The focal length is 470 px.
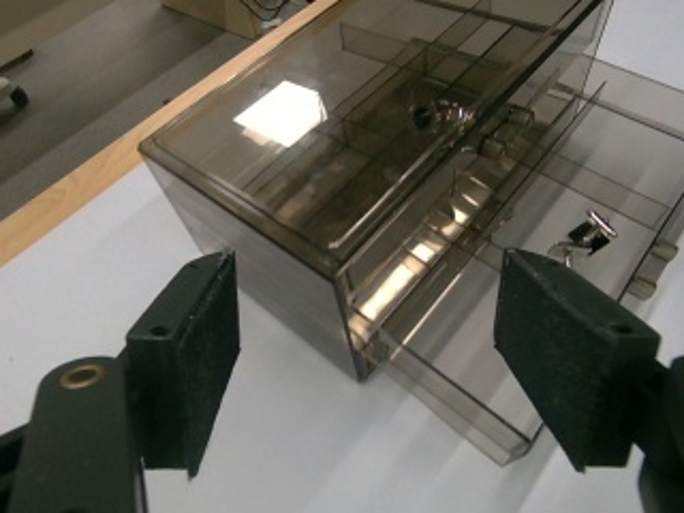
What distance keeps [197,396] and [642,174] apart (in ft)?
1.07

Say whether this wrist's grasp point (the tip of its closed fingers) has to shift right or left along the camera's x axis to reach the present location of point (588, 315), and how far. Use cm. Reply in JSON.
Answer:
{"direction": "right", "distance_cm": 3.5}

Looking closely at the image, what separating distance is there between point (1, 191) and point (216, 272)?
1.57 meters

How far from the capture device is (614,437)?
7.4 cm

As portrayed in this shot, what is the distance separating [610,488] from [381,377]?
11.2 cm

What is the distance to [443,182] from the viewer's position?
208 millimetres

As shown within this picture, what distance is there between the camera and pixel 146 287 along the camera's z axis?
11.83 inches

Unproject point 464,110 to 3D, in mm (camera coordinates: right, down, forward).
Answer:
(55, -66, 213)

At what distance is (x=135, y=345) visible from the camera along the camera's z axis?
0.222ft

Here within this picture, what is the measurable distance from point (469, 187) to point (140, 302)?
0.21 meters

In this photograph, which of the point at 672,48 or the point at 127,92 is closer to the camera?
the point at 672,48

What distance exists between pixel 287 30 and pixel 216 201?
36.7 cm

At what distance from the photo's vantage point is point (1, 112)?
154.8 cm

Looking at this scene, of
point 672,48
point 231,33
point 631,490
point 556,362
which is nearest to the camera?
point 556,362

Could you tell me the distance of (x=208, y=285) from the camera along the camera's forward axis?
0.09m

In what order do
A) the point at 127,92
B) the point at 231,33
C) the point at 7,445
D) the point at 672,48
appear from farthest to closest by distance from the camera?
1. the point at 231,33
2. the point at 127,92
3. the point at 672,48
4. the point at 7,445

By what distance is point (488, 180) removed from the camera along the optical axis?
0.25 m

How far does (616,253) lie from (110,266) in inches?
12.73

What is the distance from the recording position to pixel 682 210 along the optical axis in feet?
0.94

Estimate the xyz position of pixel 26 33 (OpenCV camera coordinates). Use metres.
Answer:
(-0.788, -0.558, 1.114)

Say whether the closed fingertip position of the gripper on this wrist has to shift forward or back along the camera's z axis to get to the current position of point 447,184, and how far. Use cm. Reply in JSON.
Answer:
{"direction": "forward", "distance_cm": 9.7}

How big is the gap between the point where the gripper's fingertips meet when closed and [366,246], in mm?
63

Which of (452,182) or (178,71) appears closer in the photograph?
(452,182)

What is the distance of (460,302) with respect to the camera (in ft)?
0.88

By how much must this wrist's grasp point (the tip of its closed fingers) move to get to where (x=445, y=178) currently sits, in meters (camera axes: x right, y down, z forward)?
(0.041, -0.042, 0.093)

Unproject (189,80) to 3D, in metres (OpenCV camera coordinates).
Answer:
(-0.511, -0.588, 1.521)

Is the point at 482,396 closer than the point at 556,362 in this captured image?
No
